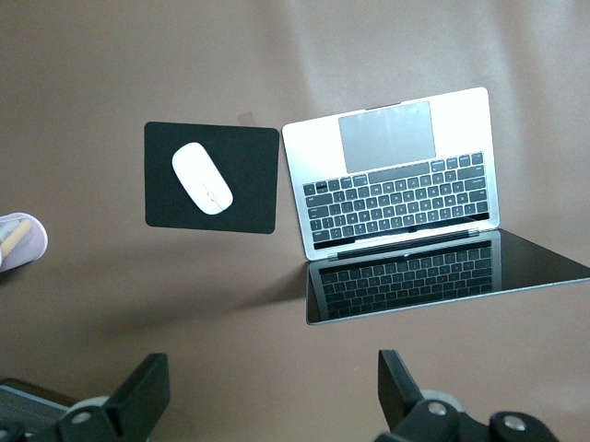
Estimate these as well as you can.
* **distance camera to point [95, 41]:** 52.2 centimeters
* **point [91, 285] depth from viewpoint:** 58.8 centimeters
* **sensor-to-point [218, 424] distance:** 62.6 centimeters
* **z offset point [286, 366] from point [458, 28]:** 10.0 centimeters
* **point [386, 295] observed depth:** 40.7 centimeters
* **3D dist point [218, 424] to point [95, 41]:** 65.2 centimeters
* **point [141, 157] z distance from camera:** 54.9 centimeters
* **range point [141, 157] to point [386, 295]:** 41.5 centimeters
